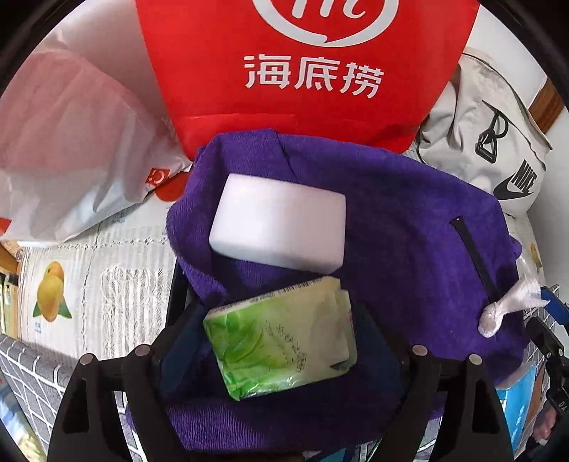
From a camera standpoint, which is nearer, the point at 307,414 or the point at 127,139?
the point at 307,414

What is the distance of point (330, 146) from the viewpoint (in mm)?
159

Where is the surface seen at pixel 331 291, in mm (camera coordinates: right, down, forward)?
(26, 23, 110)

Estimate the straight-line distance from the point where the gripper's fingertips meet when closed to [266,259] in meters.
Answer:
0.028

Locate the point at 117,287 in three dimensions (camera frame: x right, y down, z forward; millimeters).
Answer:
(-132, 33, 139)

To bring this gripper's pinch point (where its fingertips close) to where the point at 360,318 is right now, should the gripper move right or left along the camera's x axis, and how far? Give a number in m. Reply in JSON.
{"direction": "right", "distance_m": 0.042}

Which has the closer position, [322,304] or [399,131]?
[322,304]

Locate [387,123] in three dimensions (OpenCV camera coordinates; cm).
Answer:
(9.0, -10.5, 14.8)

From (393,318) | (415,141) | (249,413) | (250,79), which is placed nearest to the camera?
(249,413)

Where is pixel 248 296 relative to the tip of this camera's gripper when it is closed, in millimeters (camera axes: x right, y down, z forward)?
(-21, -2, 9)

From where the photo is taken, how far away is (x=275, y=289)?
5.65 inches

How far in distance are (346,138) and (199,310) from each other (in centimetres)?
17.1

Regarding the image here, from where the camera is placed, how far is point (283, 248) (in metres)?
0.123

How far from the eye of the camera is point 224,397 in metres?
0.100

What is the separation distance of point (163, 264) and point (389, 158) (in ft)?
0.677

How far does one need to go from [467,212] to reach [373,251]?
0.500 ft

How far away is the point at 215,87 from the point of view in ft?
0.387

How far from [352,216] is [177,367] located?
6.19 inches

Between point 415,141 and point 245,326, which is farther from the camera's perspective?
point 415,141

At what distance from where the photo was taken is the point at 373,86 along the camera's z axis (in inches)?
4.58

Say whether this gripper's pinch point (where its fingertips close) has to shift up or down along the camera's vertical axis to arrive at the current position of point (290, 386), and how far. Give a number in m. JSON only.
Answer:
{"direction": "down", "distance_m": 0.040}

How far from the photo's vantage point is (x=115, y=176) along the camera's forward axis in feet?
0.421

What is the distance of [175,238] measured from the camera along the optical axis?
113 mm

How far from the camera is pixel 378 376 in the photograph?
0.076 meters

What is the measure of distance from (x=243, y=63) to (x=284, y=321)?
15.7cm

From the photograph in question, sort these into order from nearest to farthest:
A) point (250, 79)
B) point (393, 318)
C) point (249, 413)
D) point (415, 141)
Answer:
point (249, 413)
point (250, 79)
point (393, 318)
point (415, 141)

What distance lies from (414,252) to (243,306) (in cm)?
14.8
